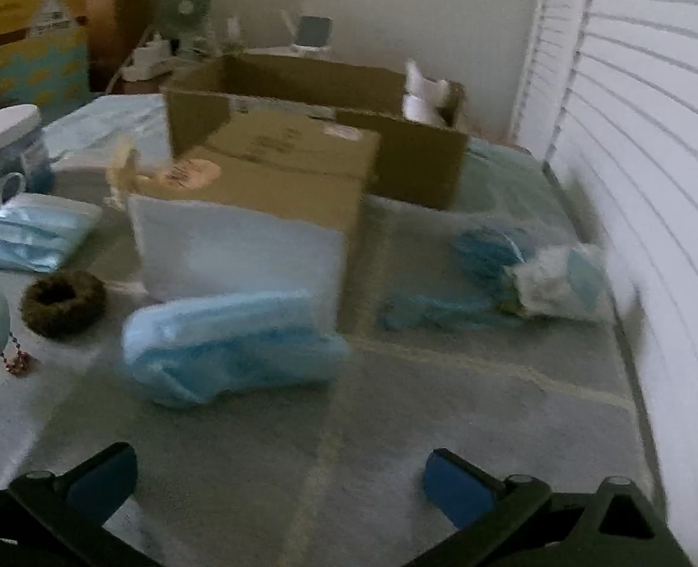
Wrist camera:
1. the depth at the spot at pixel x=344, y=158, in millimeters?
Close to 222 millimeters.
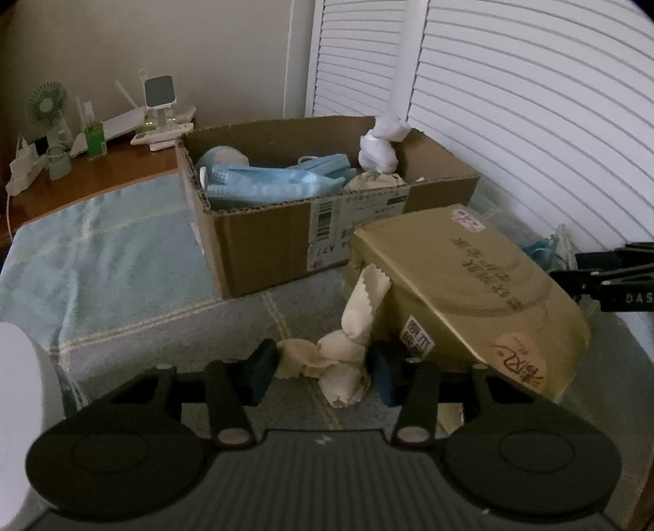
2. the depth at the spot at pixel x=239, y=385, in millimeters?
Close to 91 millimeters.
